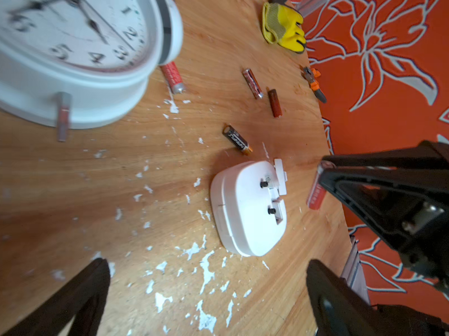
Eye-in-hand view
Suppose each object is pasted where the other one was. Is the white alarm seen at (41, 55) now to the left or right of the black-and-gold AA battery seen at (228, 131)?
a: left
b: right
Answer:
b: right
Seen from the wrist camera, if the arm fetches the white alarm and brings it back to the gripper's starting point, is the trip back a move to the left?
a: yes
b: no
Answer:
b: no
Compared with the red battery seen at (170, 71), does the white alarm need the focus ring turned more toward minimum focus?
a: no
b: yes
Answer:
b: yes
